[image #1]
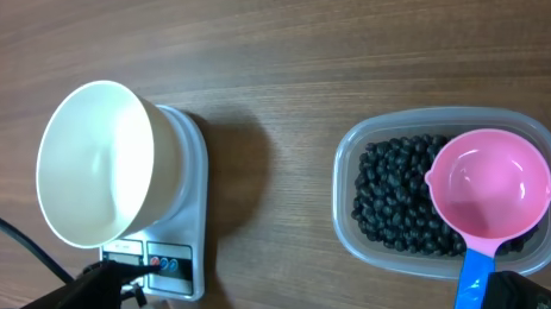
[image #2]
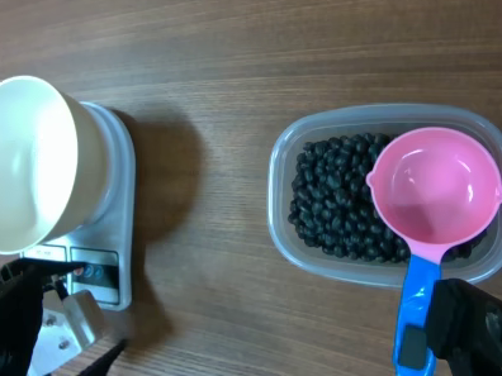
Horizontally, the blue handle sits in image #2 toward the right.
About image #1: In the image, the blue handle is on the right.
